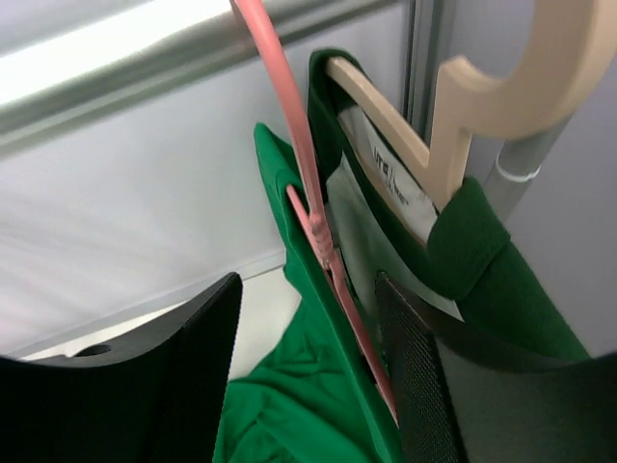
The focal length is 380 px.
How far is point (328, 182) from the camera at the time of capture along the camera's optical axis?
37.4 centimetres

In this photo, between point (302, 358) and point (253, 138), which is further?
point (302, 358)

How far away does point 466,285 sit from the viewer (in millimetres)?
156

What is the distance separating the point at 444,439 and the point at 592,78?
0.258 ft

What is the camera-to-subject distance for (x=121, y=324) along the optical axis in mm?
600

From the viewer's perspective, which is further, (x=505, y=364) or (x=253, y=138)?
(x=253, y=138)

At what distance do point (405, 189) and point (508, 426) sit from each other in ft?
0.60

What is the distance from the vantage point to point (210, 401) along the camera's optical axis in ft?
0.34

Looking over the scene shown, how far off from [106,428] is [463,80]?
0.12 metres

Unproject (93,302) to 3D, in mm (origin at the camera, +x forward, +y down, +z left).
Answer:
(552, 101, 325)

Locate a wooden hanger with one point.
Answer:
[384,118]

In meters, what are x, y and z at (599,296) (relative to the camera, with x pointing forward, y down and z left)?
(0.249, 0.042, -0.192)

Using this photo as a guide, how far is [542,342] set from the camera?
12.4 centimetres

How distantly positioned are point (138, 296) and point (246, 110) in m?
0.37

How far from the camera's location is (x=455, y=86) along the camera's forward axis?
117 millimetres

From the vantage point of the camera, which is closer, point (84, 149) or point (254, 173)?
point (84, 149)

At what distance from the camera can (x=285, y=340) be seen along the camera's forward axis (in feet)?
1.74

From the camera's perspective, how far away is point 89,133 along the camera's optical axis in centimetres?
32.1

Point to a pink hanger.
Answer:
(310,203)
